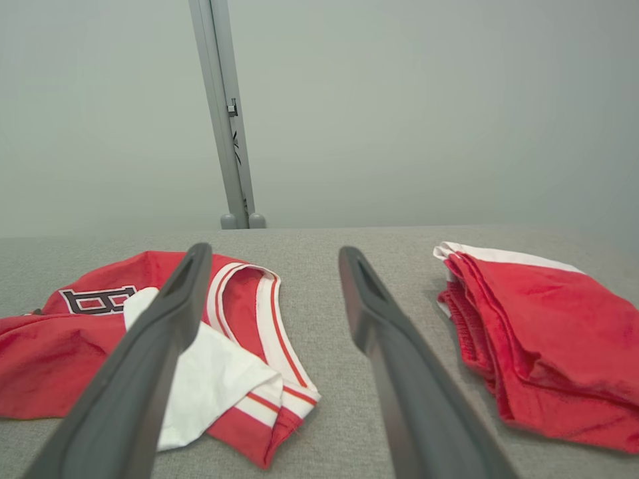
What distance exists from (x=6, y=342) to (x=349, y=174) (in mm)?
601

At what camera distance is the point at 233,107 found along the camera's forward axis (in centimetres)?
62.2

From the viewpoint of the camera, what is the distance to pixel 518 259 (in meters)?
0.32

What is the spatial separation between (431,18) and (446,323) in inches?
19.84

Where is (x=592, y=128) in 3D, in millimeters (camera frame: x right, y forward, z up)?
(492, 624, 201)

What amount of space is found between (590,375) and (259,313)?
0.23 m

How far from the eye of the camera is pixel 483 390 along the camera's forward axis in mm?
239

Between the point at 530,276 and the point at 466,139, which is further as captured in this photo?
the point at 466,139

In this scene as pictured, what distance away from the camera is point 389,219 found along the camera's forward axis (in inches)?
29.15

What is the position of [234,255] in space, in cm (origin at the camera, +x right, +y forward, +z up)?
(-10.5, 38.7, -1.9)

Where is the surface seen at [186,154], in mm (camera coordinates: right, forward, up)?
(-292, 671, 187)

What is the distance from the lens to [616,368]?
222mm

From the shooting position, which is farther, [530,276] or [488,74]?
[488,74]

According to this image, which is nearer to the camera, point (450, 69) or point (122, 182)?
point (450, 69)

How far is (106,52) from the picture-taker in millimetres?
562

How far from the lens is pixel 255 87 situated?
59.8 centimetres

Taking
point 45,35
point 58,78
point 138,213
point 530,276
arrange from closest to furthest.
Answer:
point 530,276 → point 45,35 → point 58,78 → point 138,213

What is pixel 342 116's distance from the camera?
62.3 centimetres

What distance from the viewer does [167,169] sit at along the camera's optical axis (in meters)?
0.69

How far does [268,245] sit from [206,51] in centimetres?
41.5

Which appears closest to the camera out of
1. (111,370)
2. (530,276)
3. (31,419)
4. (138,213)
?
(111,370)

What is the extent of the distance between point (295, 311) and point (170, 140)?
1.776 ft

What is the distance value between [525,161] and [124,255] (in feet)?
2.37
